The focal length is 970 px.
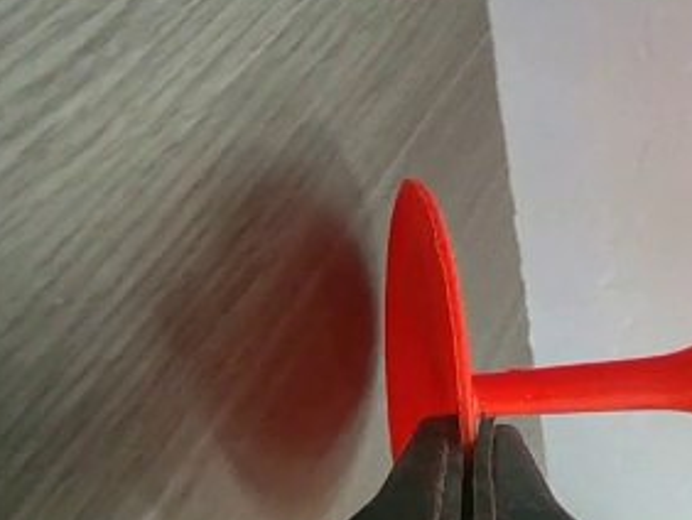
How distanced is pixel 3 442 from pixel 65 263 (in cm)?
2.3

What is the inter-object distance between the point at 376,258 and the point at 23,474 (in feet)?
0.30

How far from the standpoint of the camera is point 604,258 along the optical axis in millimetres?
347

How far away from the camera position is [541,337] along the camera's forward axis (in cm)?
38.7

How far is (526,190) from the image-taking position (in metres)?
0.34

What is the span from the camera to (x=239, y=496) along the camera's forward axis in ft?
0.54

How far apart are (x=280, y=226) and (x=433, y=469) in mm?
63

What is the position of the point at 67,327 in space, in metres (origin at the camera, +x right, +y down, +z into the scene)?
(-0.034, 0.009, 0.126)

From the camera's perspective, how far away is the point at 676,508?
42.3 cm

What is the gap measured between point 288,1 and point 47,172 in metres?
0.06

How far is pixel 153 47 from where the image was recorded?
0.440 feet

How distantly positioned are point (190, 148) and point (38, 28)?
3.1cm

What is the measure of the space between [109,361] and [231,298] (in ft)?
0.09

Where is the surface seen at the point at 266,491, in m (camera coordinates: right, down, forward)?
(-0.014, 0.041, 0.171)

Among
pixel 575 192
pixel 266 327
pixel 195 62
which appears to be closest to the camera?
pixel 195 62

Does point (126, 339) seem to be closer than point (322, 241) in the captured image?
Yes

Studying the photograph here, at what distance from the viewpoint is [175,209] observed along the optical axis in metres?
0.14

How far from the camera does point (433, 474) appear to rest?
0.376 ft

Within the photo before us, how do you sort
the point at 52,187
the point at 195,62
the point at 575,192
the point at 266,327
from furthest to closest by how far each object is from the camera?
the point at 575,192 → the point at 266,327 → the point at 195,62 → the point at 52,187

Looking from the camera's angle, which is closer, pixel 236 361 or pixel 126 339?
pixel 126 339

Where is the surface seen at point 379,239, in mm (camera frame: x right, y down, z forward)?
(7, -4, 199)

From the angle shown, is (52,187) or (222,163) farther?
(222,163)

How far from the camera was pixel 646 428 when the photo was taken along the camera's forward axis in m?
0.40
